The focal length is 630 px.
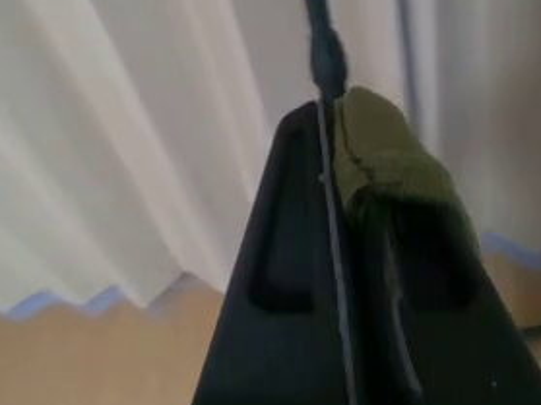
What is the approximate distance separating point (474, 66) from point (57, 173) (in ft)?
2.192

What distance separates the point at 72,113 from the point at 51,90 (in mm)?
56

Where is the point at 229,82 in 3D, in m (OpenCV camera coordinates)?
(-0.060, -0.177, 0.912)

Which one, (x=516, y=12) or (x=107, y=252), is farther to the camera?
(x=107, y=252)

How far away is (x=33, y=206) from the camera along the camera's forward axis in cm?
109.9

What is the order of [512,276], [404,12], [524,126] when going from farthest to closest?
1. [512,276]
2. [524,126]
3. [404,12]

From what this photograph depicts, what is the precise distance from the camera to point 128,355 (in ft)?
4.506

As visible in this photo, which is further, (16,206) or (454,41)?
(16,206)

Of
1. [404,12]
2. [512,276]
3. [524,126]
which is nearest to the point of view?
[404,12]

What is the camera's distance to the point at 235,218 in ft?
3.856

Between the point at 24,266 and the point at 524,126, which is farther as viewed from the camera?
the point at 24,266

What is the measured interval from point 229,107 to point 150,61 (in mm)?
162

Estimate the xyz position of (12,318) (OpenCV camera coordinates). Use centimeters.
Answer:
(-60.0, 26.8, 150.1)

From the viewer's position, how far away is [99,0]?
0.758 metres

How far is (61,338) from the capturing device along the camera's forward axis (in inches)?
56.76

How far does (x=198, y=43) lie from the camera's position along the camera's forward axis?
2.825 feet

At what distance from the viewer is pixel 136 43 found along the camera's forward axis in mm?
820

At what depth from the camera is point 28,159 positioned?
970 millimetres

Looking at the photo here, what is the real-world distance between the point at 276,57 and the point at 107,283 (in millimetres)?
734

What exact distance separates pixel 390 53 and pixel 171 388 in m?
0.837

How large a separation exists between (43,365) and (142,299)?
0.272 metres

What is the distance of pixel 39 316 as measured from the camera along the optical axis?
148.7 centimetres

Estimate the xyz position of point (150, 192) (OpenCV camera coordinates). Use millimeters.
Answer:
(-212, -19, 1116)
